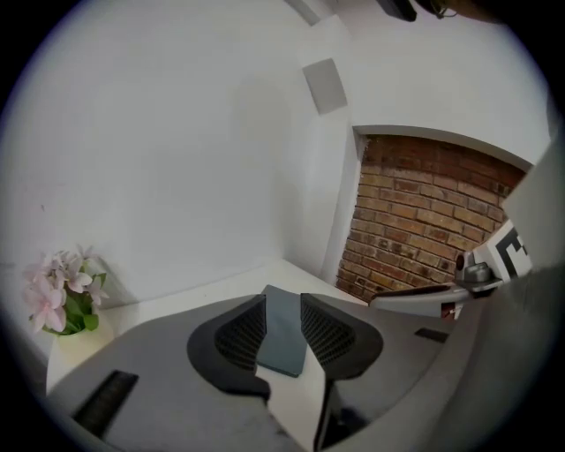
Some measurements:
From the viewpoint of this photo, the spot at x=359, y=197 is 64.3 centimeters away.
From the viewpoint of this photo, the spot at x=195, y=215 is 30.7 centimeters away.
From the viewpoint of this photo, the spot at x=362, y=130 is 49.9 centimeters away.
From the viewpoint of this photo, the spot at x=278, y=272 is 50.6 centimeters away.
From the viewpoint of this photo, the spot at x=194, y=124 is 24.0 centimeters away.
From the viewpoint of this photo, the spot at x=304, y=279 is 48.5 centimeters away.
